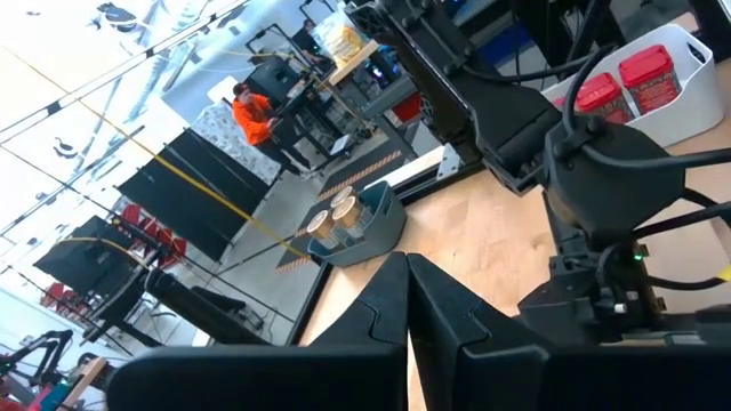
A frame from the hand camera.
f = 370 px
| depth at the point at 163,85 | 464.8 cm |
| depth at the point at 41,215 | 381.1 cm |
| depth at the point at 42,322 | 326.6 cm |
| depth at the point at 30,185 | 380.1 cm |
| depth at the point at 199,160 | 508.5 cm |
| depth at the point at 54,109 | 410.3 cm |
